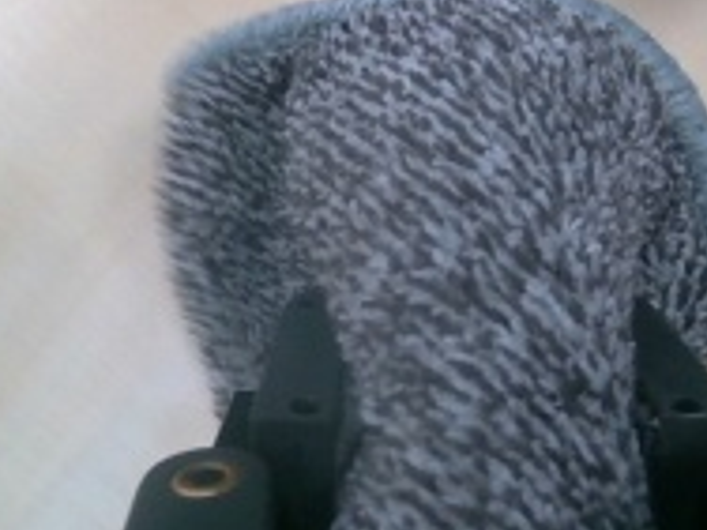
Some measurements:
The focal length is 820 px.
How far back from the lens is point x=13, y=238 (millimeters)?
Somewhere near 148 millimeters.
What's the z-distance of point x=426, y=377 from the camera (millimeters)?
Approximately 74 millimeters.
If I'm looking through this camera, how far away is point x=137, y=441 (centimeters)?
The camera is 13 centimeters from point x=137, y=441.
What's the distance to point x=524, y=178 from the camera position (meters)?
Estimated at 0.08 meters.
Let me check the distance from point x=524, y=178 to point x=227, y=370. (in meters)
0.05 meters
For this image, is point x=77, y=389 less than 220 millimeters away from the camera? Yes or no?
yes
